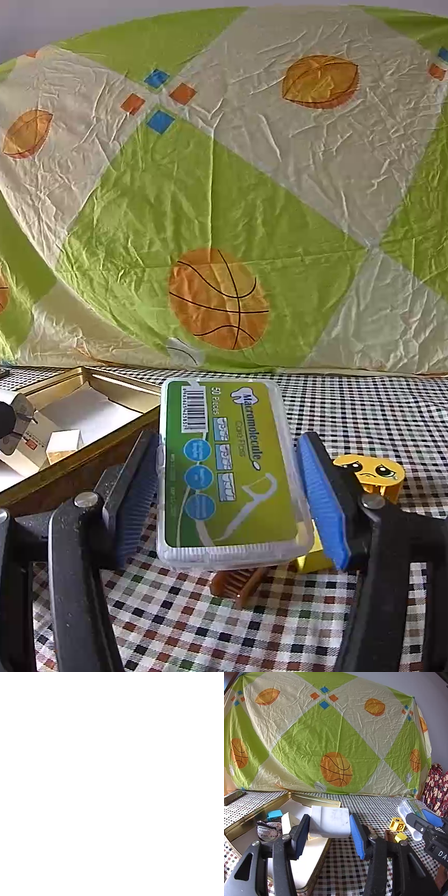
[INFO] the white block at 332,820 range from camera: 11 cm
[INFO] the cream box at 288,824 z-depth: 19 cm
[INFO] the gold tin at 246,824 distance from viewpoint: 17 cm
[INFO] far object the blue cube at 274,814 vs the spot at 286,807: the spot at 286,807
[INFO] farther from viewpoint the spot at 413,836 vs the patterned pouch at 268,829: the patterned pouch at 268,829
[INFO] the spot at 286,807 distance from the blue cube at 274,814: 9 cm
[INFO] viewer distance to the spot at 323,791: 52 cm
